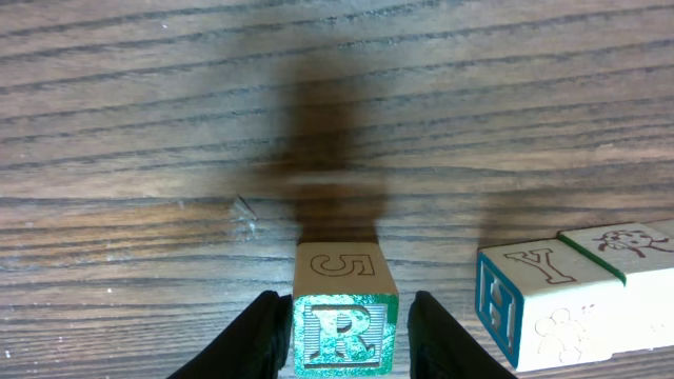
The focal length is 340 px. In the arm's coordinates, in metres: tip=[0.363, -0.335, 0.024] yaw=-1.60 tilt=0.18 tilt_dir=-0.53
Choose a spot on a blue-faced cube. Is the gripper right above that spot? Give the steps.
Blue-faced cube: pixel (344, 293)
Where the gripper would land: (334, 311)
Offset right in the image ≈ 0.002 m
Offset up in the image ≈ 0.008 m
Image right, in the arm's axes = (cos(yaw), sin(yaw)) = (cos(-1.60), sin(-1.60)) = (-0.029, -1.000)
Image up, in the arm's axes = (-sin(yaw), cos(yaw)) = (1.000, -0.029)
Move = offset right × image right + offset up × image up = 0.002 × (-0.029, -1.000) + 0.008 × (1.000, -0.029) = (0.008, -0.002) m
New position = tip + move = (0.363, -0.335) + (0.008, -0.002) = (0.371, -0.337) m
Length of the move = √(0.008² + (-0.002)²) = 0.008 m
Lined up (within 0.02 m)? 0.008 < 0.02, so yes
